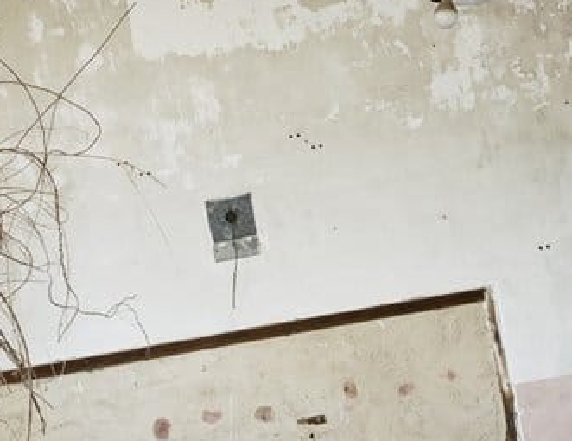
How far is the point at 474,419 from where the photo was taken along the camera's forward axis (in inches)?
200

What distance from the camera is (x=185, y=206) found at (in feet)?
16.5

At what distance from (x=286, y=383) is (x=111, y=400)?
2.72ft

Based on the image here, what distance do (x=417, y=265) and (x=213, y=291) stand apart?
3.25ft

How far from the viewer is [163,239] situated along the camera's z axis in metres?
5.00

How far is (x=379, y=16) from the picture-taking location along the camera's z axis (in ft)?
16.8

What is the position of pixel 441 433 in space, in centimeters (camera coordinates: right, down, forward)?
(74, 101, 507)

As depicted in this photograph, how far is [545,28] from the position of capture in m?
5.22

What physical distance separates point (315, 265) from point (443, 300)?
25.2 inches

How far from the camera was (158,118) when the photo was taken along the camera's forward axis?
5030mm

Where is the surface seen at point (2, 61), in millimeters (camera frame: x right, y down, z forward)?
(-1379, -774, 4992)

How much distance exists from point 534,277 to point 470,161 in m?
0.64

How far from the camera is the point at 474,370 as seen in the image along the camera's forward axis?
5102 mm

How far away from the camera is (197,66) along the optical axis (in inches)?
199

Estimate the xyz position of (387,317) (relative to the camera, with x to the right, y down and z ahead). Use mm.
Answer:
(485, 461, 5068)

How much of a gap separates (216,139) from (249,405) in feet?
4.20

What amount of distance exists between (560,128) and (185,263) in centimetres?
196

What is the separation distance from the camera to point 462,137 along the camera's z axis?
5.15m
